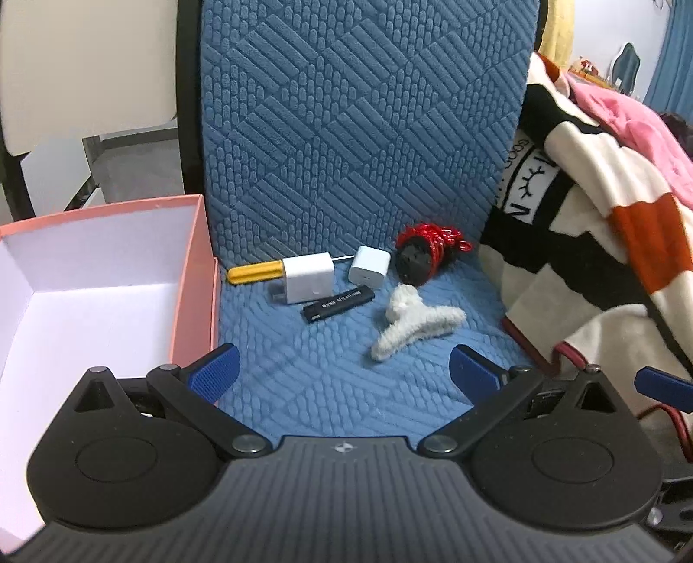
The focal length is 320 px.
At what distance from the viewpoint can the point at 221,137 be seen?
0.28 m

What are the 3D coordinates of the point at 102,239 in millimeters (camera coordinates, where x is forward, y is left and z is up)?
(278, 261, 36)

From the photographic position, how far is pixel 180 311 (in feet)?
0.61

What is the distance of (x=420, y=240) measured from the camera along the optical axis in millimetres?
363

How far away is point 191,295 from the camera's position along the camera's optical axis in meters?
0.22

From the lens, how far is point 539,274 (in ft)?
1.04

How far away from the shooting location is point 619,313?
0.711 feet

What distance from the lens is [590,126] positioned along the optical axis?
0.29 meters

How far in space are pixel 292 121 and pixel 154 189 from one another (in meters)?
1.14

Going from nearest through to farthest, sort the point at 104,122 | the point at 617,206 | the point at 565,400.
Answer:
the point at 565,400, the point at 617,206, the point at 104,122

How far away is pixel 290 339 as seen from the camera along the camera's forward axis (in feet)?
1.04

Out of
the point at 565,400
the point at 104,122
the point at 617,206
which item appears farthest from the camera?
the point at 104,122

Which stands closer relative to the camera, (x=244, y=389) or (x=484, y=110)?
(x=244, y=389)

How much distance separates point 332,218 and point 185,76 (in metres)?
0.23

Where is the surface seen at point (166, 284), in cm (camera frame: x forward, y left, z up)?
(34.4, 21.0, -1.4)

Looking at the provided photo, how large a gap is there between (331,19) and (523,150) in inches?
12.17

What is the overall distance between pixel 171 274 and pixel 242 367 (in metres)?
0.14

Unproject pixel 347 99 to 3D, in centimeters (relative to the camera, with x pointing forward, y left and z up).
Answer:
(28.3, -0.2, 16.7)

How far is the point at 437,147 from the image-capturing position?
0.33 meters

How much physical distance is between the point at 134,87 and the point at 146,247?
17.2 cm

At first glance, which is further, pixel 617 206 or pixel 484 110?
pixel 484 110

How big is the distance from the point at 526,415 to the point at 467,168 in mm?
334

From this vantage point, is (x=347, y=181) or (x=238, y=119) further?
(x=347, y=181)
